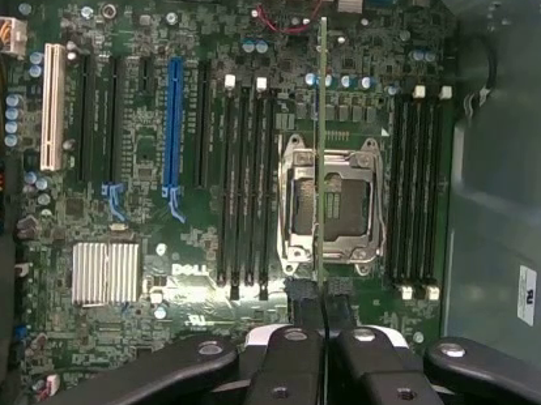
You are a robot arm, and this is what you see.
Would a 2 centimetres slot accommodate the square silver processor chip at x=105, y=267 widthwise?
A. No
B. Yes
A
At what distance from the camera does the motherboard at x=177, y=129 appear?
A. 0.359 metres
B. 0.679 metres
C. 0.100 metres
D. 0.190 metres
A
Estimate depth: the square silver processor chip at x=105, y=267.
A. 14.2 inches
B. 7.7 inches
A
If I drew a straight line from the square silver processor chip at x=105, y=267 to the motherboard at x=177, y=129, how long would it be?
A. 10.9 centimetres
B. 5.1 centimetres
A
